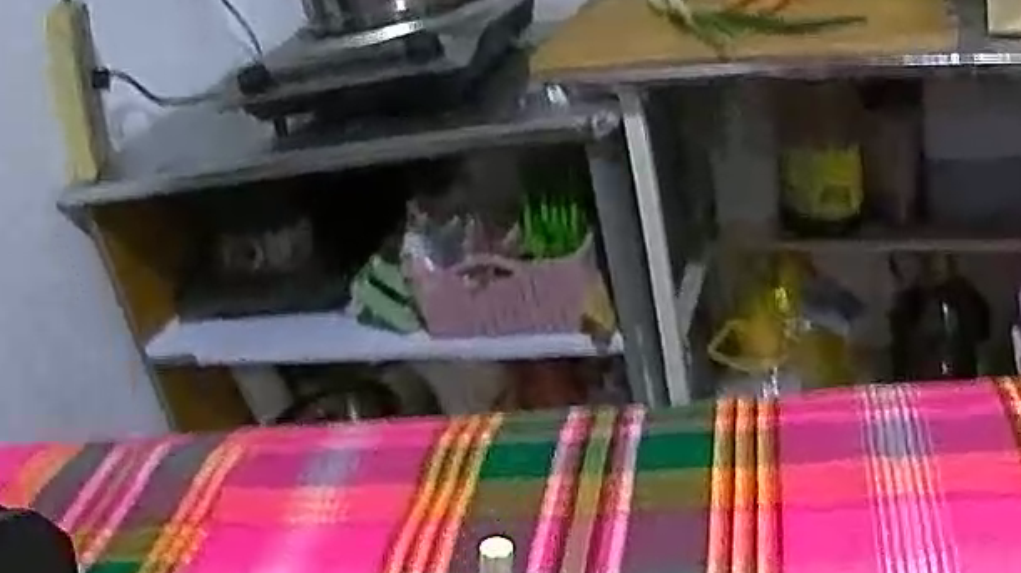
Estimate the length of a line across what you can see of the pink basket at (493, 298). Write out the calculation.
Real span ≈ 22.0 cm
Edge pixels: (422, 312), (604, 287)
Apparent span = √((604 - 422)² + (312 - 287)²) = 184 px
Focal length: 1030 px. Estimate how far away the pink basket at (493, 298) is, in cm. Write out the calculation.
Distance = focal length · real span / apparent span = 1030 · 22.0 / 184 = 123.2 cm
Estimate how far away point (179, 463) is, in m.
0.563
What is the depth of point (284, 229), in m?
1.353
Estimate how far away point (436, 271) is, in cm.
118.5
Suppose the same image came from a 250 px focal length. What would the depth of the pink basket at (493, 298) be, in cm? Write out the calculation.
Distance = focal length · real span / apparent span = 250 · 22.0 / 184 = 29.9 cm
